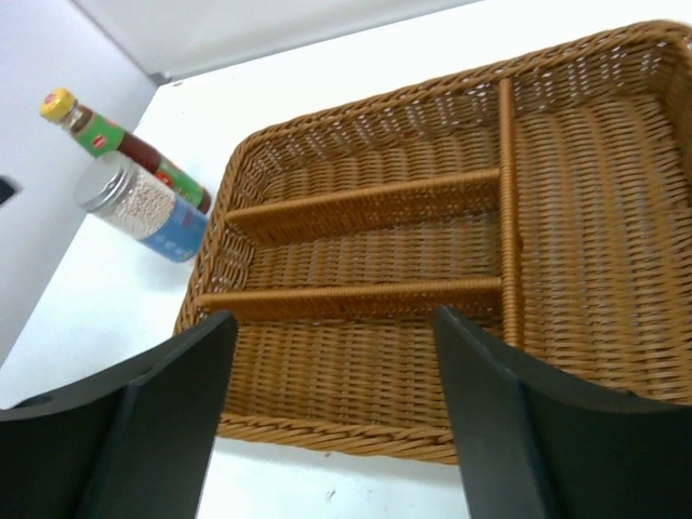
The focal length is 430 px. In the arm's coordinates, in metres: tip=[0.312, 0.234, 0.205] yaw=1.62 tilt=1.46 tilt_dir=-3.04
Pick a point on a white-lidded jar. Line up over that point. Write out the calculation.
White-lidded jar: pixel (116, 189)
Going straight down, the gripper lands at: (460, 418)
Error right in the picture ≈ -0.228 m
Error up in the picture ≈ 0.182 m
Picture right, in the arm's axes = (cos(yaw), sin(yaw)) = (cos(1.62), sin(1.62)) = (-0.049, 0.999)
Picture up, in the arm's axes = (-sin(yaw), cos(yaw)) = (-0.999, -0.049)
Move = error right × picture right + error up × picture up = -0.228 × (-0.049, 0.999) + 0.182 × (-0.999, -0.049) = (-0.171, -0.237) m
Goal = tip + move = (0.312, 0.234) + (-0.171, -0.237) = (0.141, -0.003) m
Distance to move = √((-0.171)² + (-0.237)²) = 0.292 m
Lined up to begin with (within 0.02 m)? 0.292 ≥ 0.02, so no
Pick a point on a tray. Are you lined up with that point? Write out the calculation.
Tray: pixel (513, 191)
Going straight down, the gripper lands at: (460, 418)
Error right in the picture ≈ 0.068 m
Error up in the picture ≈ 0.125 m
Picture right, in the arm's axes = (cos(yaw), sin(yaw)) = (cos(1.62), sin(1.62)) = (-0.049, 0.999)
Picture up, in the arm's axes = (-sin(yaw), cos(yaw)) = (-0.999, -0.049)
Move = error right × picture right + error up × picture up = 0.068 × (-0.049, 0.999) + 0.125 × (-0.999, -0.049) = (-0.128, 0.062) m
Goal = tip + move = (0.312, 0.234) + (-0.128, 0.062) = (0.184, 0.296) m
Distance to move = √((-0.128)² + 0.062²) = 0.142 m
Lined up (within 0.02 m)? 0.142 ≥ 0.02, so no
